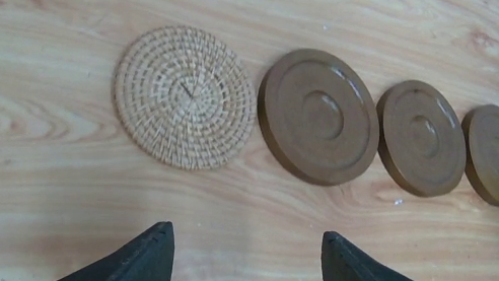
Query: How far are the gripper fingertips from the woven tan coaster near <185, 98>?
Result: Approx. 142 mm
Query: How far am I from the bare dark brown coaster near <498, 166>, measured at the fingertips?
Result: Approx. 370 mm
